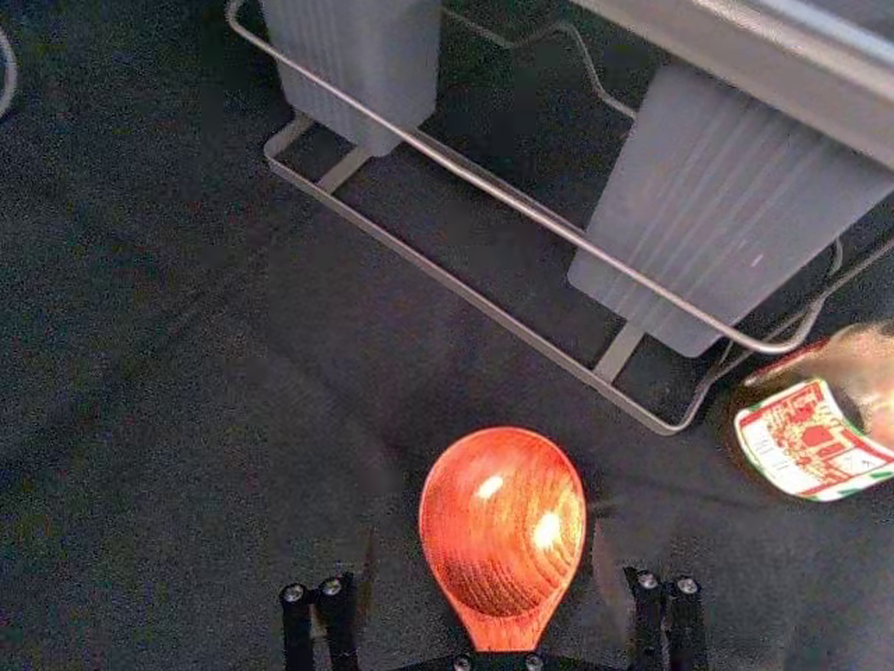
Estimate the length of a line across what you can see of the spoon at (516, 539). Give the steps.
Physical size ≈ 5.7 cm
Endpoints: (422, 539), (583, 539)
Size in pixels = 583 - 422 = 161 px
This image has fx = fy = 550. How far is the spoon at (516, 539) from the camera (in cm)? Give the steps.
Distance = focal length · physical size / size in pixels = 550 · 5.7 / 161 = 19.5 cm
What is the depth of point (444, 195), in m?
0.285
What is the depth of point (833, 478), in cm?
19.4
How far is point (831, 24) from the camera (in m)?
0.103
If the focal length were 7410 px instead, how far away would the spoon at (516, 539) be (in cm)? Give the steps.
Distance = focal length · physical size / size in pixels = 7410 · 5.7 / 161 = 262.3 cm
